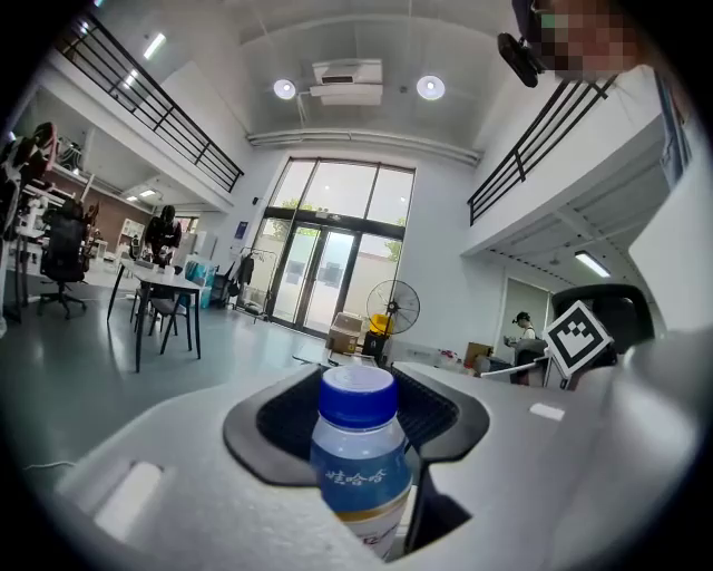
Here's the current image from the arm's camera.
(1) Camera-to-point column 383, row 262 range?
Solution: 3.65 m
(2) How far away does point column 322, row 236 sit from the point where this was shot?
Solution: 3.81 m
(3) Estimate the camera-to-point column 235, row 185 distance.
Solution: 3.92 m
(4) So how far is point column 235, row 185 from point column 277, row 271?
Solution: 3.08 m
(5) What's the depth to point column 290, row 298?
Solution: 3.70 m
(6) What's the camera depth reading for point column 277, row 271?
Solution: 3.77 m
